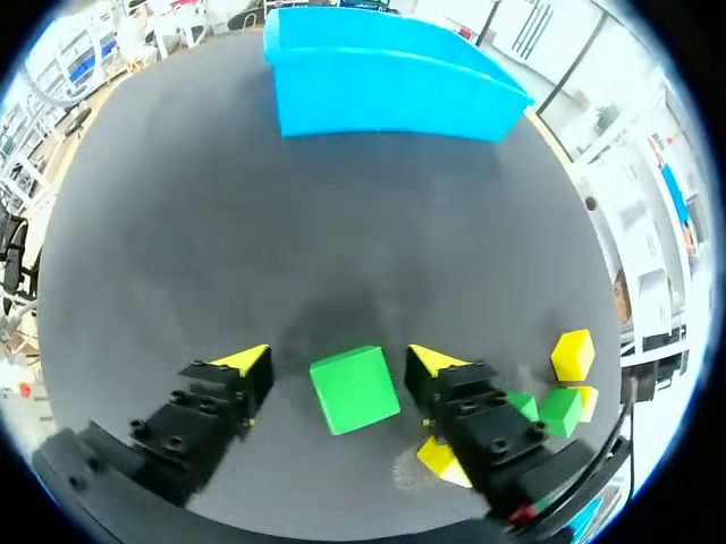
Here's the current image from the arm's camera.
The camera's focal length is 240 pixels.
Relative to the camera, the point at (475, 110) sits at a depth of 14.4 cm.
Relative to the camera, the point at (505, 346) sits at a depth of 12.2 cm.
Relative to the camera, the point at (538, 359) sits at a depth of 12.2 cm.
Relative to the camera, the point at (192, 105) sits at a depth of 15.3 cm.
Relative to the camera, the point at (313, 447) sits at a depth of 9.4 cm.
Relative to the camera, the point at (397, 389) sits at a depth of 10.9 cm.
